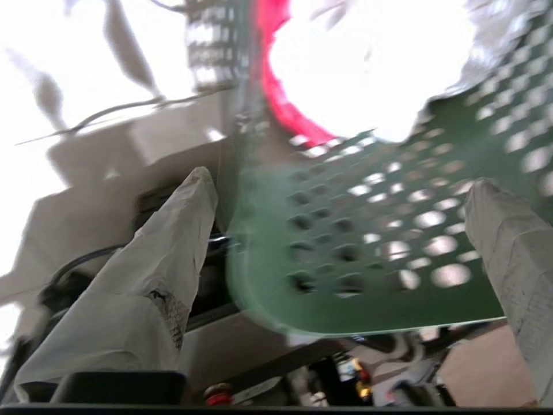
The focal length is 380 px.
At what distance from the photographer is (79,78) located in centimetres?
43.6

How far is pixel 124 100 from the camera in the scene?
0.466m

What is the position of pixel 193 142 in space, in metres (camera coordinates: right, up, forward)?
(-0.114, 0.090, 0.532)

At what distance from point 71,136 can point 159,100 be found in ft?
0.365

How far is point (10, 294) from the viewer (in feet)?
1.767

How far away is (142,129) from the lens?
495 millimetres

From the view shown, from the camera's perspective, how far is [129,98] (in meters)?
0.468

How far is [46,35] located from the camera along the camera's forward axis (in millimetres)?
405

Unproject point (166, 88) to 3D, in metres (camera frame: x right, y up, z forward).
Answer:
(-0.134, 0.147, 0.476)

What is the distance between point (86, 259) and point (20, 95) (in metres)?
0.204

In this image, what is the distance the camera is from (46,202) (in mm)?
495

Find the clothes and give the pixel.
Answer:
(367,64)

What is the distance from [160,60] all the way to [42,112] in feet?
0.465

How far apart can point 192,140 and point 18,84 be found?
0.195m

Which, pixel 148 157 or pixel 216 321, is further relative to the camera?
pixel 148 157

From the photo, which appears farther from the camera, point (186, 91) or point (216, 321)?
point (186, 91)

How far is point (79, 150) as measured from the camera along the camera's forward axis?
1.572 ft
